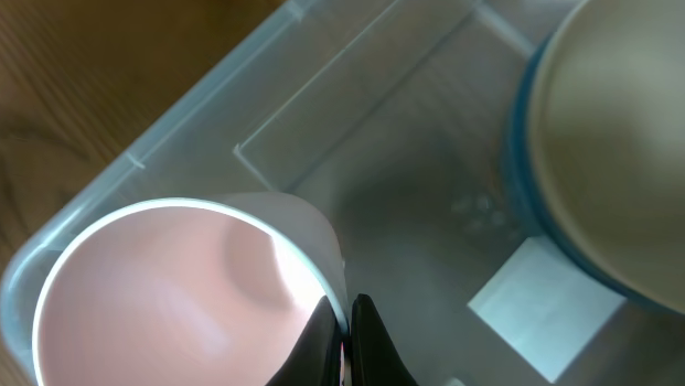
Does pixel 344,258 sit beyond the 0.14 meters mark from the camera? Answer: yes
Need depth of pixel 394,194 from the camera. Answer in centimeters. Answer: The camera is 25.3 centimeters from pixel 394,194.
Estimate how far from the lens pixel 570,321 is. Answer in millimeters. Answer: 235 millimeters.
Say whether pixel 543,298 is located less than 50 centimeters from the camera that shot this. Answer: yes
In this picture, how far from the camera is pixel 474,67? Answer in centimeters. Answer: Estimated at 26.2 centimeters.
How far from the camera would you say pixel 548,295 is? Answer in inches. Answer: Close to 9.4 inches.
